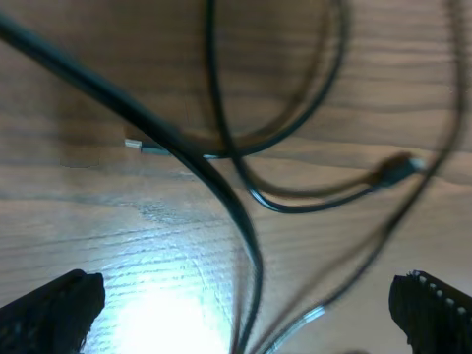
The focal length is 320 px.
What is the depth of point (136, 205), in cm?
14.8
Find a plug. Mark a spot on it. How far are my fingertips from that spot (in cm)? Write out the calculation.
Where the fingertips would meet: at (245, 290), depth ≈ 9.5 cm
Plug: at (400, 166), depth ≈ 18.4 cm
Ahead = object depth - fingertip depth = 18.4 - 9.5 = 8.9 cm
Right of the fingertips ≈ 8.8 cm
Down from the fingertips ≈ -4.0 cm
Distance = √(ahead² + right² + down²) = √(8.9² + 8.8² + (-4.0)²) = 13.1 cm
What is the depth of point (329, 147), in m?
0.172
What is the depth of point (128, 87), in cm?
14.0
